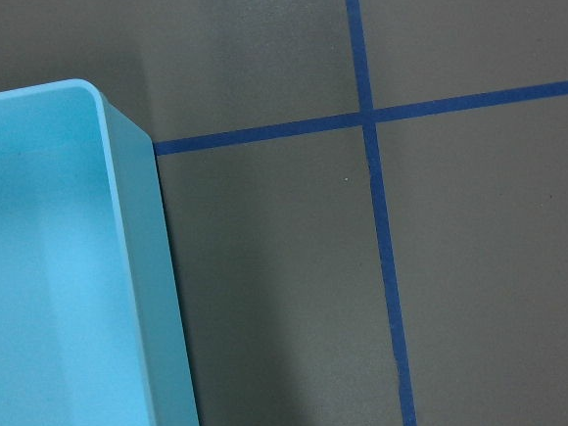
camera to the surface at (470,288) distance pls
A: 0.96 m
B: 0.34 m
C: 0.57 m
B
From where this photo was taken, how far away is the surface at (110,327)?
A: 0.22 m
B: 0.14 m
C: 0.35 m
C
Compute the depth of the surface at (262,231) in camera coordinates.
A: 0.24 m
B: 0.11 m
C: 0.16 m
D: 0.35 m
D
Find the depth of the surface at (120,312).
A: 0.35 m
B: 0.65 m
C: 0.10 m
D: 0.19 m
A
Measure how far the surface at (120,312) and the surface at (182,63) are from each other.
A: 0.20 m
B: 0.34 m
A
